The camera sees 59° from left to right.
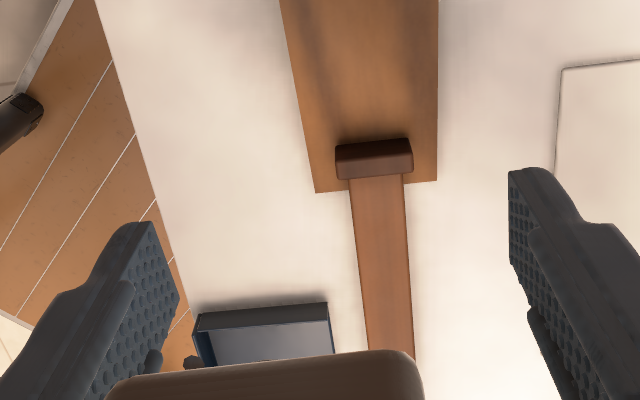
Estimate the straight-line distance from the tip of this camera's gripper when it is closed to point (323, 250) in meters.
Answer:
0.195

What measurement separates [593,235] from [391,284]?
0.231 metres

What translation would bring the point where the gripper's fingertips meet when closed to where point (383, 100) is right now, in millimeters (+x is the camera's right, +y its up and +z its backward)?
(29, 61, -130)

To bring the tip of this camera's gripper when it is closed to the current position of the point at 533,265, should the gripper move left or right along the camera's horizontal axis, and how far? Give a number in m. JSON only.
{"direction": "right", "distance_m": 0.046}

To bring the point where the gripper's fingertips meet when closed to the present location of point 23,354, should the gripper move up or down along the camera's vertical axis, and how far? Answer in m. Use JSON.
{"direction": "down", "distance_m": 0.020}

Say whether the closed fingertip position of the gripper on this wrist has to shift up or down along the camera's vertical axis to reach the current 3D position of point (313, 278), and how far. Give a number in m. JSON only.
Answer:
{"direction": "down", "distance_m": 0.039}

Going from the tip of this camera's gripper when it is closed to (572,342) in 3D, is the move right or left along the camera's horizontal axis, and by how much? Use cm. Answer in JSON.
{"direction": "right", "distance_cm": 4.6}

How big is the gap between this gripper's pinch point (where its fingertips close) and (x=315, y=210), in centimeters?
18.1

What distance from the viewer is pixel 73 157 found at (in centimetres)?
99.1

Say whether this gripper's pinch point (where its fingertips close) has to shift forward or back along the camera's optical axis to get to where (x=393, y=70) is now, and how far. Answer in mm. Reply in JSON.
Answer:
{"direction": "forward", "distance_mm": 118}

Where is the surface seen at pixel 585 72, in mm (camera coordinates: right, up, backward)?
(135, 65, -291)

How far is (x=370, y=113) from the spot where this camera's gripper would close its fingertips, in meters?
0.148

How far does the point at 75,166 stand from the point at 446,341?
81.5cm

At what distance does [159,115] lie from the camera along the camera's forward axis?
0.311m

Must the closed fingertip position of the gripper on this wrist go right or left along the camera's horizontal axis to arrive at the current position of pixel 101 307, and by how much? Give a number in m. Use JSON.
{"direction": "left", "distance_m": 0.051}

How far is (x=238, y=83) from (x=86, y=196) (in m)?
0.821

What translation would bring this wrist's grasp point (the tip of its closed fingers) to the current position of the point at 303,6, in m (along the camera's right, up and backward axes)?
(-0.011, 0.097, -0.096)

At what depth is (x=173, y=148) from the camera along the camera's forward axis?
0.321 m

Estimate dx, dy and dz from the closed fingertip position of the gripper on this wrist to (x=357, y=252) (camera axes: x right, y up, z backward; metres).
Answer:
(0.018, -0.020, -0.173)

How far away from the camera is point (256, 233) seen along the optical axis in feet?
1.139
